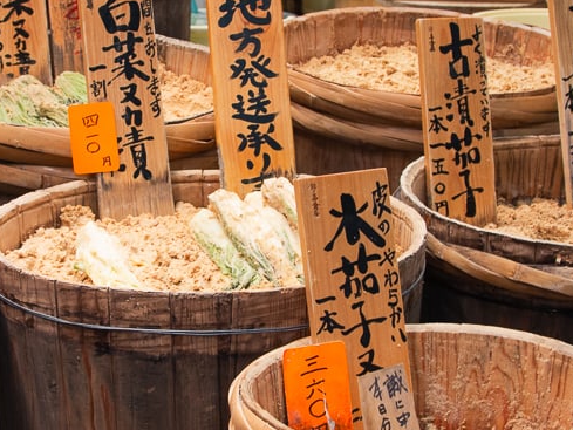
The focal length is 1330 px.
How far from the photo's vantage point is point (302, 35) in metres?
5.14

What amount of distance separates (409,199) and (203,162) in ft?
2.46

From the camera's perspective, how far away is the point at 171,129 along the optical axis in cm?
377

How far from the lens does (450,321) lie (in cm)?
349

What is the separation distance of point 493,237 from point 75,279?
40.0 inches

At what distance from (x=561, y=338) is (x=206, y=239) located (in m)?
0.89

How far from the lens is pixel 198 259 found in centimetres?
325

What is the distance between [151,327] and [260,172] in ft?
3.12

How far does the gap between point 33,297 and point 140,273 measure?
0.32 meters

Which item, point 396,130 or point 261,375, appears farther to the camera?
point 396,130

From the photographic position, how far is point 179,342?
283 centimetres

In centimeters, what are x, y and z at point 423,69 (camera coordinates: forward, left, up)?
(351, -36, 38)

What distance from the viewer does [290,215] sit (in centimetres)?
342

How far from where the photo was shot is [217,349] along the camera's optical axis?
2.84m

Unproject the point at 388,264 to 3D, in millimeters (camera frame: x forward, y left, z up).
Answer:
(2733, -206, -100)

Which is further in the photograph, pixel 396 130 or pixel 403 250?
pixel 396 130

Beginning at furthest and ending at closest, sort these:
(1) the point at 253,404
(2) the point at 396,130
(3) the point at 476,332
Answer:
(2) the point at 396,130 → (3) the point at 476,332 → (1) the point at 253,404

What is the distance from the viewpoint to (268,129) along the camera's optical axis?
367 centimetres

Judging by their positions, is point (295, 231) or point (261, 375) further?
point (295, 231)

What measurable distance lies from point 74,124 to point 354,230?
1.12 meters

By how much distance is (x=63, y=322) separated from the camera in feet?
9.49

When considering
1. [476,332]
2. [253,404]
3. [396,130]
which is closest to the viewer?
[253,404]

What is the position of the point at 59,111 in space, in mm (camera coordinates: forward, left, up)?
(4112, 708, 322)
